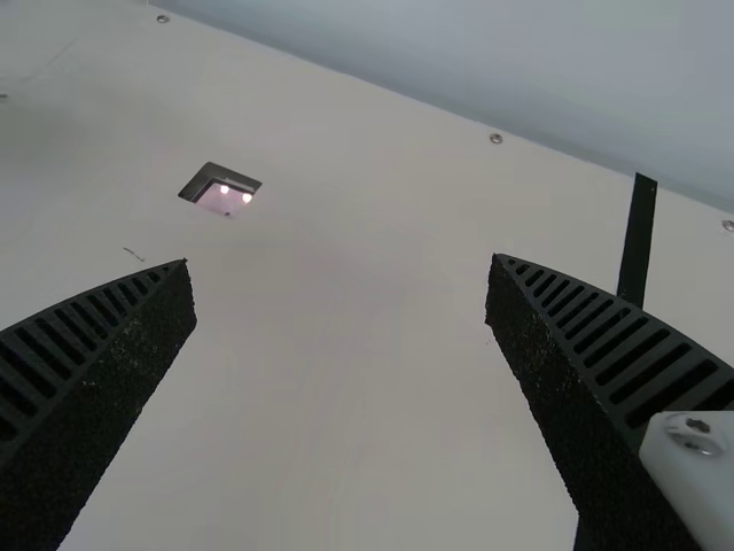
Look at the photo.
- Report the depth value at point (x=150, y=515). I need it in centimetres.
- 29 cm
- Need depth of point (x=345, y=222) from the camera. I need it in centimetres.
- 42 cm
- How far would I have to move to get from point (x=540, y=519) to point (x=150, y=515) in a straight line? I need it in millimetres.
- 261 mm
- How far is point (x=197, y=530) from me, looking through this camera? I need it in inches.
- 11 in
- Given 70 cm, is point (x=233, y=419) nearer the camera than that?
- Yes
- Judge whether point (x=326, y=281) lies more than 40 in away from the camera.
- No
